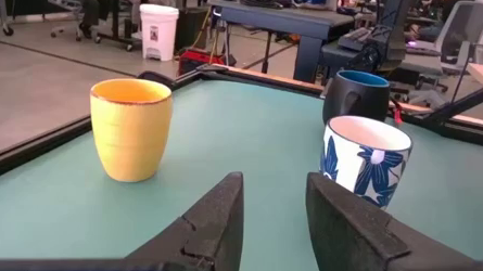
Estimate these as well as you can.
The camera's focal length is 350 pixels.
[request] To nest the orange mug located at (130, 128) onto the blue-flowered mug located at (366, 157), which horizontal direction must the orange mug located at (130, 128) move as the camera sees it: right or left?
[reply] right
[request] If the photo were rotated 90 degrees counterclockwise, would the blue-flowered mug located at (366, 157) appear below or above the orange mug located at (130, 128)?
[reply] above
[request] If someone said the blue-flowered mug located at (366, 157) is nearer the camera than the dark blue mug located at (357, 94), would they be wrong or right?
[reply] right
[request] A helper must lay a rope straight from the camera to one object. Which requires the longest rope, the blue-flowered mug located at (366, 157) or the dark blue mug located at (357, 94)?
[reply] the dark blue mug
